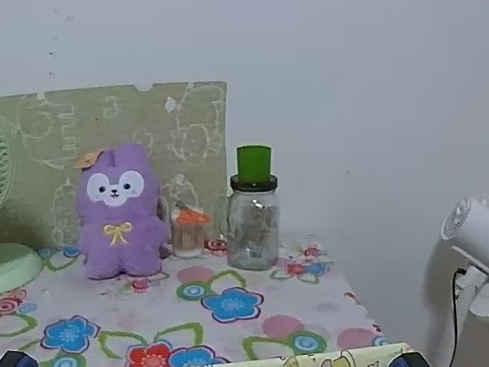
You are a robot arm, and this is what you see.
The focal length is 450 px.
Query: So the gripper opens to 6 cm. Is the purple plush toy too wide for it?
Result: Yes
Query: Which way sideways should the purple plush toy move so that it sits halfway across the photo horizontally?
Result: Right
